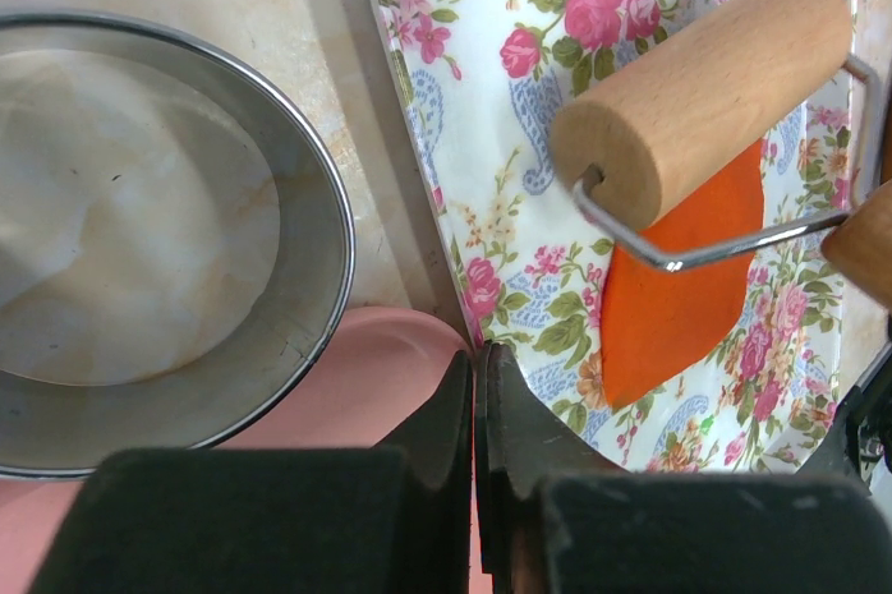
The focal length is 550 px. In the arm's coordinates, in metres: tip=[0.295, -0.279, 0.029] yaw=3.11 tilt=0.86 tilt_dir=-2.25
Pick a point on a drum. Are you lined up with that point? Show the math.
Drum: at (700, 96)
Spot straight below the gripper: (453, 344)
Error right in the picture ≈ 0.045 m
Error up in the picture ≈ 0.068 m
Picture right, in the arm's axes = (cos(yaw), sin(yaw)) = (cos(3.11), sin(3.11)) = (-1.000, 0.032)
Picture up, in the arm's axes = (-sin(yaw), cos(yaw)) = (-0.032, -1.000)
Move = error right × picture right + error up × picture up = 0.045 × (-1.000, 0.032) + 0.068 × (-0.032, -1.000) = (-0.047, -0.067) m
New position = tip + move = (0.295, -0.279) + (-0.047, -0.067) = (0.248, -0.346) m
Distance to move = √((-0.047)² + (-0.067)²) = 0.082 m
Lined up (within 0.02 m)? 0.082 ≥ 0.02, so no
